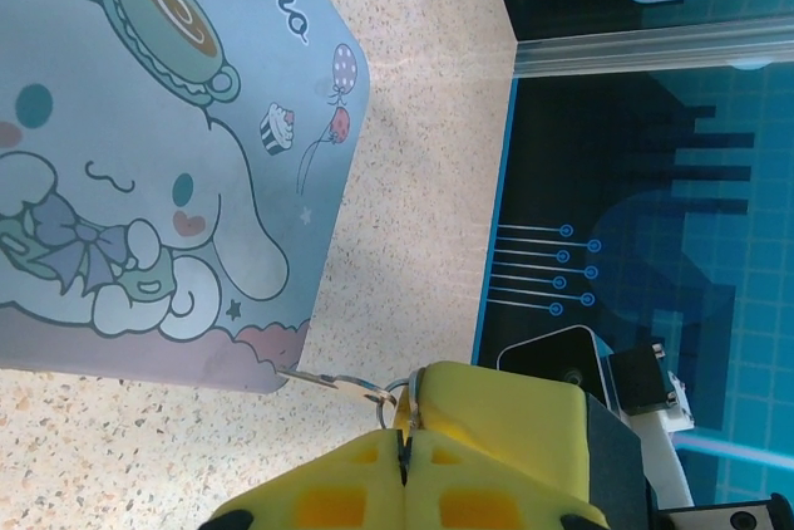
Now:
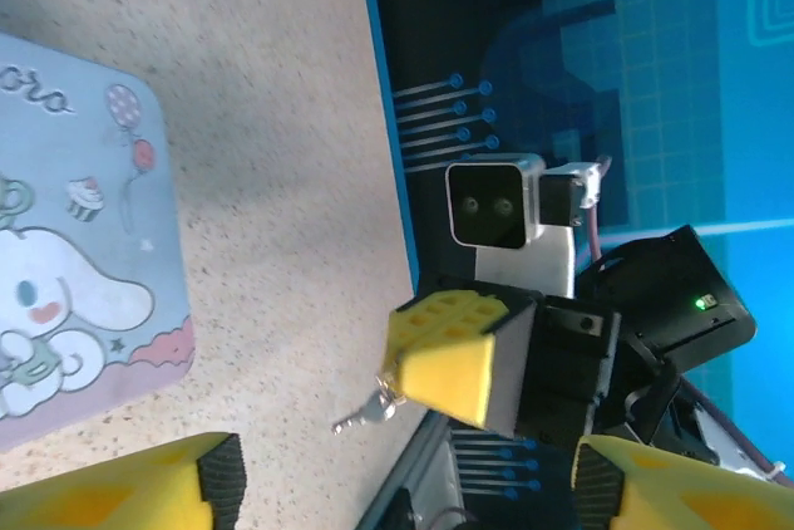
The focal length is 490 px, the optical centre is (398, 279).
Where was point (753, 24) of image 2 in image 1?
out of view
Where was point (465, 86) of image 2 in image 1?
[574, 238]
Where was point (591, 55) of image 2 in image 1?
[712, 246]
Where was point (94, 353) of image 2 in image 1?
[209, 304]
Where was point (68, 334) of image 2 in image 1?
[196, 264]
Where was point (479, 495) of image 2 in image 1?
out of view
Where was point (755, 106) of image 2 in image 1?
out of view
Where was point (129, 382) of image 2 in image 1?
[226, 363]
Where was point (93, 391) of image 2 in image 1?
[188, 351]
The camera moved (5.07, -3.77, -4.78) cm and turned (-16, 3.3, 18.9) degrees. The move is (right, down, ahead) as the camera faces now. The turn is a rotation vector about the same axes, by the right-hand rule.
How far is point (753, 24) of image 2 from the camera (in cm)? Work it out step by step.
Same point in image 1: out of view, so can't triangulate
Depth by eye: about 56.0 cm
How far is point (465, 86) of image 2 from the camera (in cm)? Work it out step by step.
Same point in image 1: (574, 238)
Lens distortion: small
With the camera's turn undone = (574, 238) rotated by (16, -3.3, -18.9) degrees = (509, 42)
Parallax in x = 509 - 465 = 44 px
Pixels from centre = 509 - 398 = 111 px
Depth = (focal length * move right - pixels from centre * move ahead) / parallax = (490 * 5.07 - 111 * (-4.78)) / 44 = (2484.3 - (-530.58)) / 44 = 3014.88 / 44 = 68.5 cm
